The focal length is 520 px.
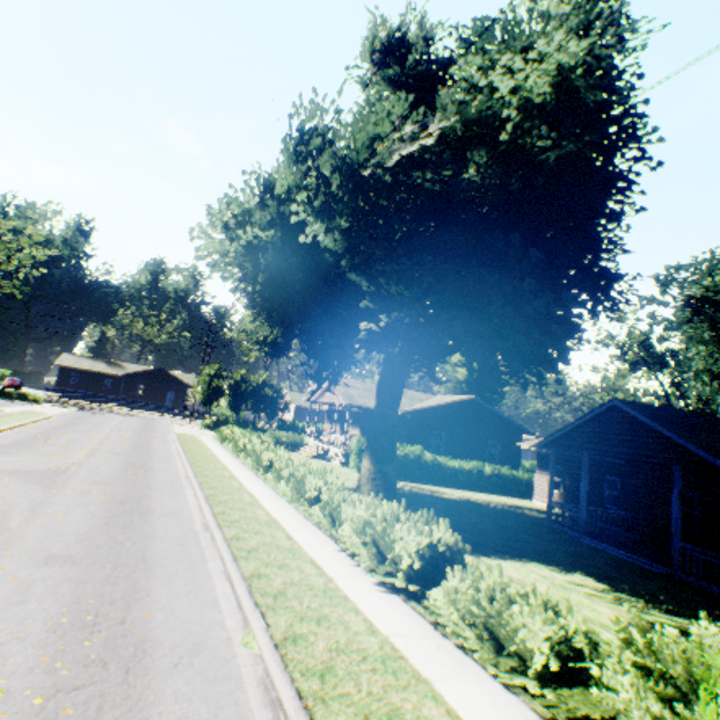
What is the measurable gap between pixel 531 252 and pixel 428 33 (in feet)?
45.0

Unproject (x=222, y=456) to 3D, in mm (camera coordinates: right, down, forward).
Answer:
(-8096, 5454, 30449)

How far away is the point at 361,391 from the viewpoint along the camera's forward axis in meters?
42.6

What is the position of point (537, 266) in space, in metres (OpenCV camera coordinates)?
(7.14, -3.92, 21.84)

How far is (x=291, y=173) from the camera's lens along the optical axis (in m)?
17.4

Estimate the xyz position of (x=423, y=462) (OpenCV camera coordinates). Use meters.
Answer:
(4.18, 6.87, 37.75)

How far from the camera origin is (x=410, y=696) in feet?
23.1

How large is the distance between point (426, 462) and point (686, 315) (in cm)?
1870

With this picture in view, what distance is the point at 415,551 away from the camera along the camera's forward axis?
36.7ft

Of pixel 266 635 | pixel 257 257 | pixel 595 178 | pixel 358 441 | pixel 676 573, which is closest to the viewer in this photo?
pixel 266 635

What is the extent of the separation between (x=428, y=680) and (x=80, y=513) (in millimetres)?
9265

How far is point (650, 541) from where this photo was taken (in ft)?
88.8

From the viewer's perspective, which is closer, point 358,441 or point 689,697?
point 689,697

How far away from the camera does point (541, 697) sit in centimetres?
741

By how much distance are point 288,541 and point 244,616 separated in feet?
16.1

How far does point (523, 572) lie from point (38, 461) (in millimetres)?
16515

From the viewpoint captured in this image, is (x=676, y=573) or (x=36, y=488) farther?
(x=676, y=573)

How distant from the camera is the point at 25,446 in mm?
21168

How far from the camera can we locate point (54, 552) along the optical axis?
9659 mm

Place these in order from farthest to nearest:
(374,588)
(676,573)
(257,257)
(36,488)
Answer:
(257,257) > (676,573) > (36,488) > (374,588)

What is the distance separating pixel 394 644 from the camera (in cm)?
856

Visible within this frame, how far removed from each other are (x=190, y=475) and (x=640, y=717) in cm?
1814

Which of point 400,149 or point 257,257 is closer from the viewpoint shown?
point 400,149
